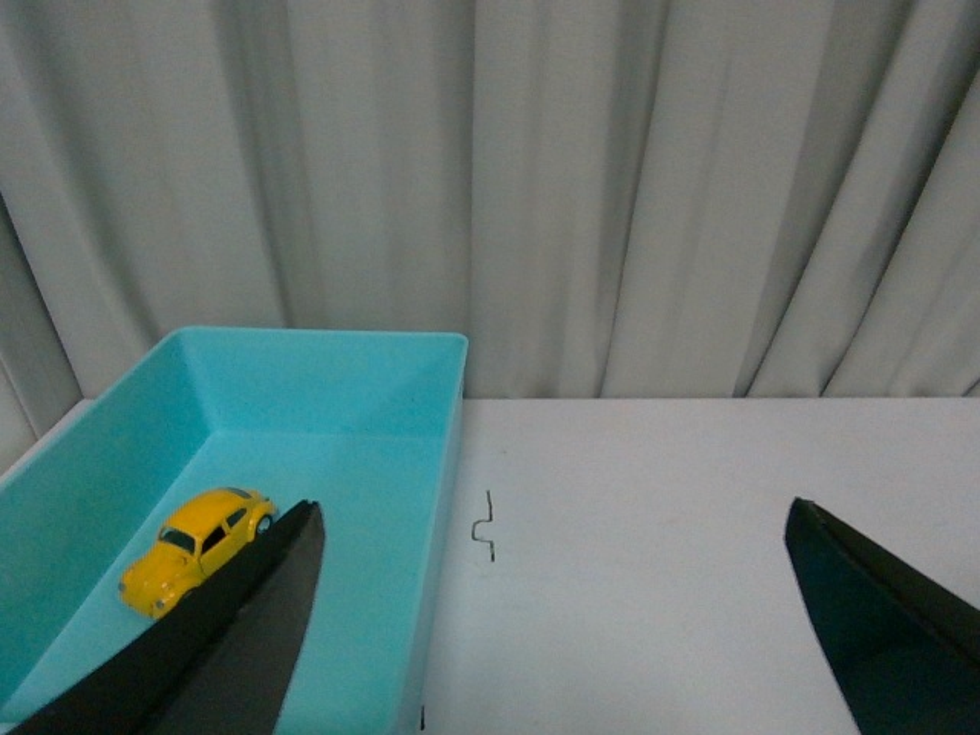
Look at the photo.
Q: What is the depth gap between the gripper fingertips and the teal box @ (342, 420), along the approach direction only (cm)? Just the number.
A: 36.1
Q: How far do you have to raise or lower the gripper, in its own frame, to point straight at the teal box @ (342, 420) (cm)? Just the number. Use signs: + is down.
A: 22.7
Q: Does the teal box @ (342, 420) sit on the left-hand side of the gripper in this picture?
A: yes
